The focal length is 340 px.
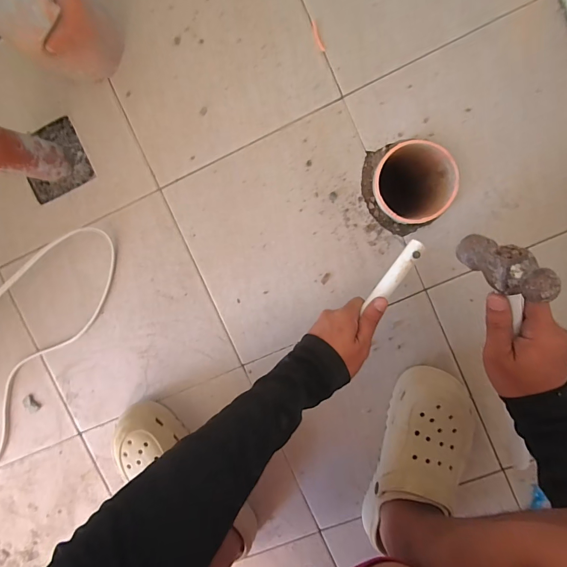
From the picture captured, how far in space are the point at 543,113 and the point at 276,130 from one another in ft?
1.177

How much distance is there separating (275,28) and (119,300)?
18.13 inches

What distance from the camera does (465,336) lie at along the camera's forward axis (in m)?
0.492

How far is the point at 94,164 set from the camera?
0.510m

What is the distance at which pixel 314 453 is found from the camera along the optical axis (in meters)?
0.544

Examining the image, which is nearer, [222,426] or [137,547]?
[137,547]

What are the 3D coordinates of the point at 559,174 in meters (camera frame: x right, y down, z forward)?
(0.375, -0.148, 0.442)

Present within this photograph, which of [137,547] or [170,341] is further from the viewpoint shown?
[170,341]

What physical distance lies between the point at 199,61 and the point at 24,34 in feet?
0.657

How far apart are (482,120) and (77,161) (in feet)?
1.933

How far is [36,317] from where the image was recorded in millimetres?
558

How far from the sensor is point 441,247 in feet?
1.567

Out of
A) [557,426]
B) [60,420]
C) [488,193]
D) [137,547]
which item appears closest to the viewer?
[137,547]

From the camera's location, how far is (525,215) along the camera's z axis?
45.6 centimetres

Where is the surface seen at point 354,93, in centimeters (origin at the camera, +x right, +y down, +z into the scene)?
(10.0, -26.6, 45.7)

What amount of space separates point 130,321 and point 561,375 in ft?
1.802

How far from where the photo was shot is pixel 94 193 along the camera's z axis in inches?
20.43

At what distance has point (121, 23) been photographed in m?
0.464

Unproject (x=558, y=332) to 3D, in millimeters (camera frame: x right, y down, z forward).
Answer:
(262, 46, 318)

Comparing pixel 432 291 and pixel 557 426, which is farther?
pixel 432 291

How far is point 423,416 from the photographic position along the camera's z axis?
0.456m

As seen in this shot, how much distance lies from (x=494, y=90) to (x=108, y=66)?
1.727ft

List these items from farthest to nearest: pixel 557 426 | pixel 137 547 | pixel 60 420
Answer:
1. pixel 60 420
2. pixel 557 426
3. pixel 137 547
